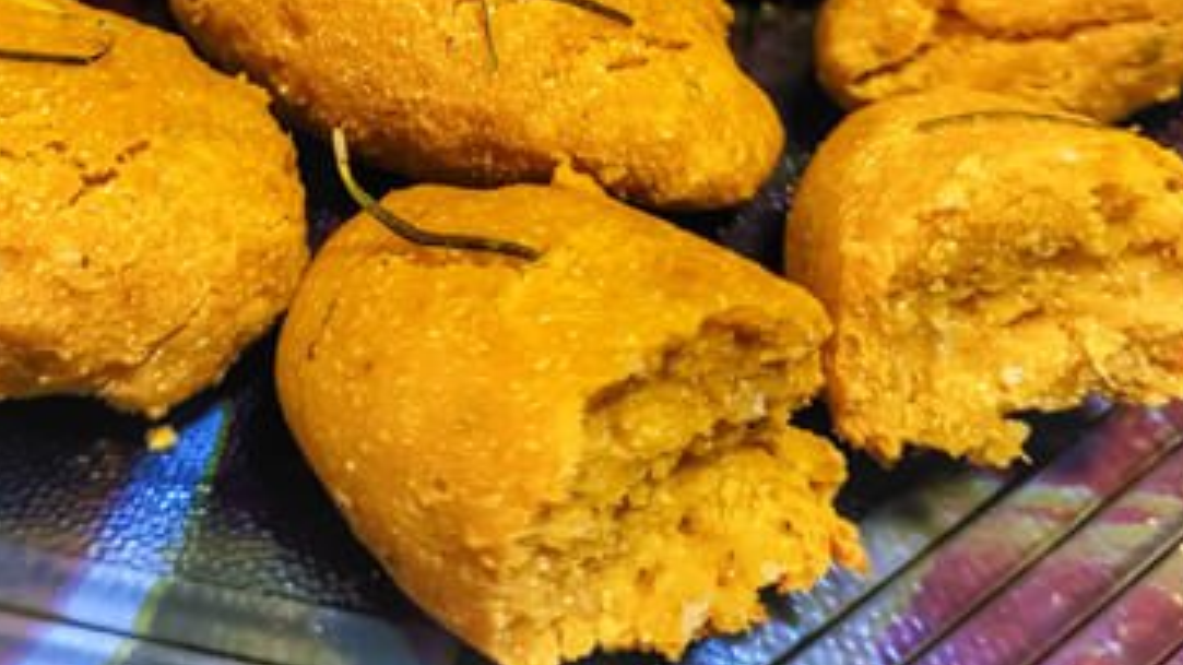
From the rosemary sprig located at [421, 230] to the cracked croquette interior located at [1024, 296] it is 2 inches.
